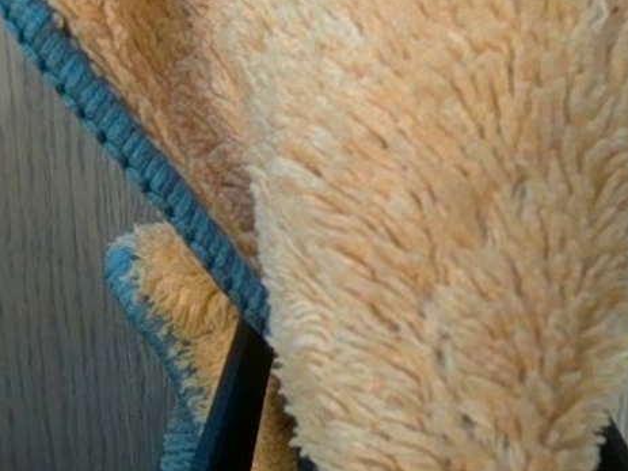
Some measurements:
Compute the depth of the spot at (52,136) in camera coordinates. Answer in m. 0.432
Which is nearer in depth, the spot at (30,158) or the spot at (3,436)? spot at (30,158)
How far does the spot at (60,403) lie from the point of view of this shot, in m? 0.493
